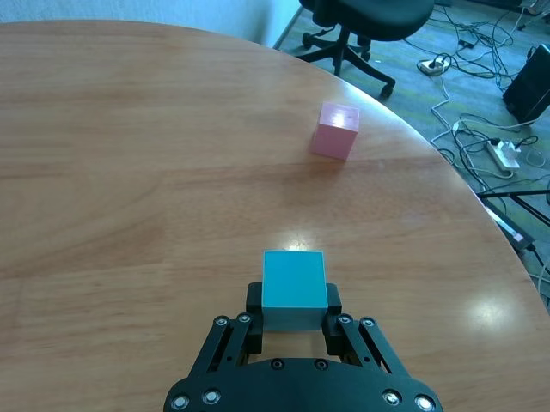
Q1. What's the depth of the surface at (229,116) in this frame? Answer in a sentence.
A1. Along the camera's viewing axis, the surface at (229,116) is 29.0 cm out.

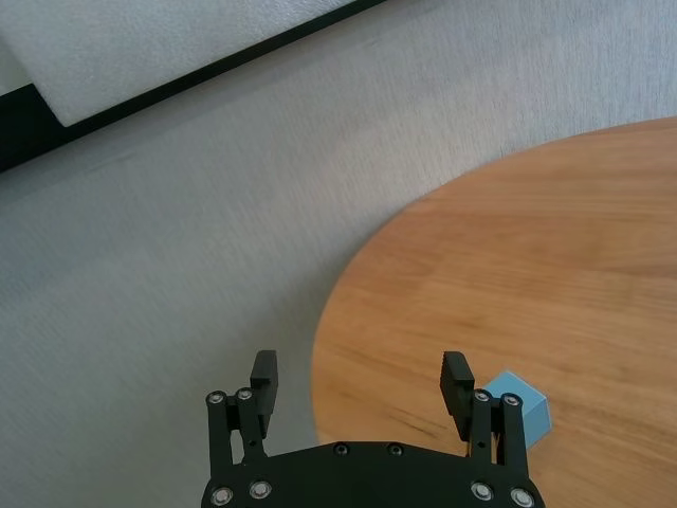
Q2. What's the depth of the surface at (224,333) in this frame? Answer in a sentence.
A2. Along the camera's viewing axis, the surface at (224,333) is 54.5 cm out.

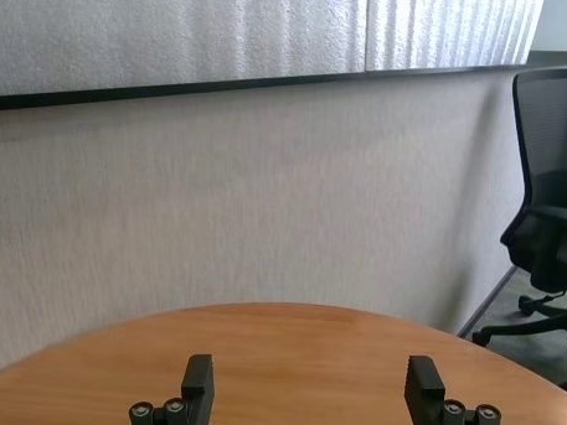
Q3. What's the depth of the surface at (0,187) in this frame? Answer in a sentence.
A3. Along the camera's viewing axis, the surface at (0,187) is 42.7 cm out.

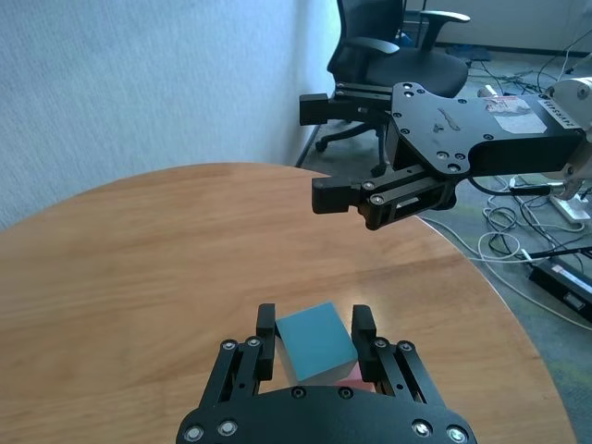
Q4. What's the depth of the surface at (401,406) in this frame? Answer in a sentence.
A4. Along the camera's viewing axis, the surface at (401,406) is 10.3 cm out.

